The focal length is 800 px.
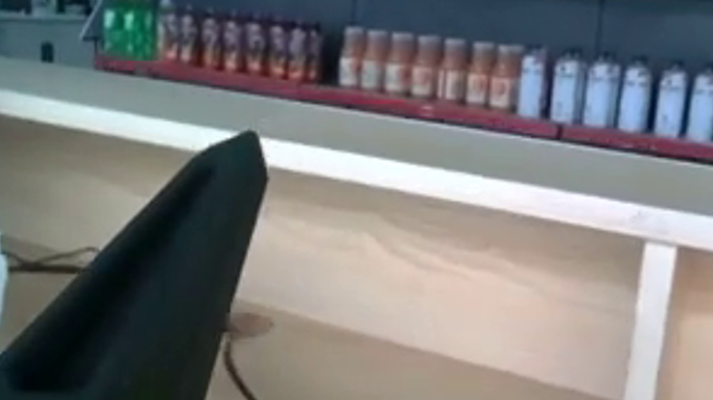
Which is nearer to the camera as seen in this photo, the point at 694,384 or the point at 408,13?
the point at 694,384

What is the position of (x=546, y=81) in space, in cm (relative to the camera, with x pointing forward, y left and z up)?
(194.4, -48.0, 29.9)

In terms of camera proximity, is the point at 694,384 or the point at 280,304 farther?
the point at 280,304

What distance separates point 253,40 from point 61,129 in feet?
5.028

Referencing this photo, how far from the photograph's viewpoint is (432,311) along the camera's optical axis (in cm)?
56.8

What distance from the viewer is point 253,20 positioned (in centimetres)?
222.7

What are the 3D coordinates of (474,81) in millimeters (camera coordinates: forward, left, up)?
(2010, -304, 304)

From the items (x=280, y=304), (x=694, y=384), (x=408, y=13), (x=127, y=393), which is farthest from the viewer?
(x=408, y=13)

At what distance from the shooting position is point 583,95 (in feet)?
6.287

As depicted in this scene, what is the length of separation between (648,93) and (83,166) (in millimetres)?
1475

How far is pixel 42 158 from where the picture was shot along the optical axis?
77.6cm

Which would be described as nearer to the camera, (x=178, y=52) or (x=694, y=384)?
(x=694, y=384)

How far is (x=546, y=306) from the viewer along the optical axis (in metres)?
0.512

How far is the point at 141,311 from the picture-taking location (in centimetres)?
9.2

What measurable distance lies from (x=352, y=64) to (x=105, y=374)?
6.804 ft

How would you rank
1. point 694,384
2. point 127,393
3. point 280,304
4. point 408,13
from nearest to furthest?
1. point 127,393
2. point 694,384
3. point 280,304
4. point 408,13

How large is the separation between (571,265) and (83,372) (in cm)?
43.5

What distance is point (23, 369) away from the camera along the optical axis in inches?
3.36

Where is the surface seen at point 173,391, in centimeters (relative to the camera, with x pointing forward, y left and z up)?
(9.5, 2.0, -2.1)

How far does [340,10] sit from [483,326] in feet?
5.958

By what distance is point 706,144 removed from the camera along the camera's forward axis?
5.763 ft

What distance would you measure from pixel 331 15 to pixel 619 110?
86.1cm

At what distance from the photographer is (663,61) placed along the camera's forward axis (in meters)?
1.938
